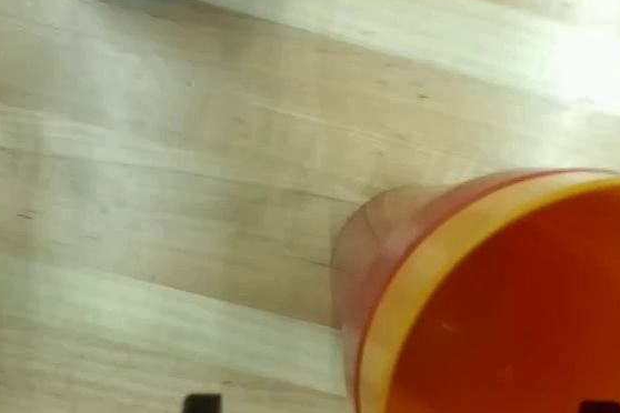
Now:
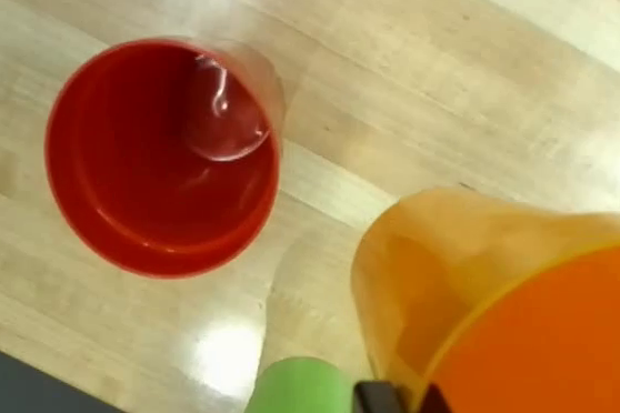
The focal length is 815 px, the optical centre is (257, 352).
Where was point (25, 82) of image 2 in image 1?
[87, 365]
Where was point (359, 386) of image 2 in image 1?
moved
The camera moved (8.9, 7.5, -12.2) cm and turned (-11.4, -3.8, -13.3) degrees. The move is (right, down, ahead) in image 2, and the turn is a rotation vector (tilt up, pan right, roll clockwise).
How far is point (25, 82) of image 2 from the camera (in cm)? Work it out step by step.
In image 1: (87, 365)
Lens distortion: small
With the camera's turn undone = (87, 365) rotated by (11.4, 3.8, 13.3) degrees = (160, 169)
Parallax in x = 160 - 25 = 135 px
Pixels from centre = 160 - 257 = -97 px
Depth = (focal length * move right - pixels from centre * move ahead) / parallax = (815 * 8.9 - (-97) * (-12.2)) / 135 = (7253.5 - 1183.4) / 135 = 6070.1 / 135 = 45.0 cm
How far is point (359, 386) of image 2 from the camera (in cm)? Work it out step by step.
In image 1: it moved, so can't triangulate
Depth by eye ~ 16.7 cm
